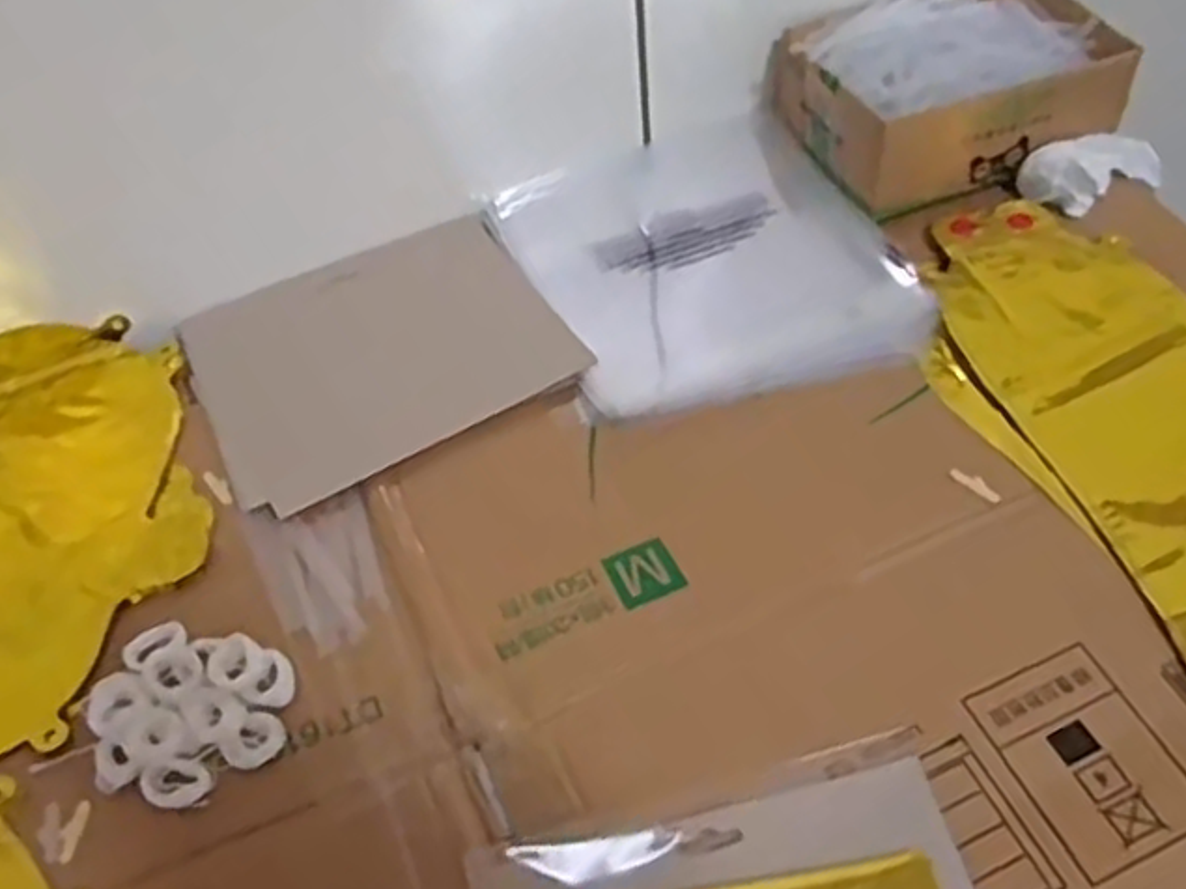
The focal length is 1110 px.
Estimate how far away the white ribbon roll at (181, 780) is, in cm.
48.5
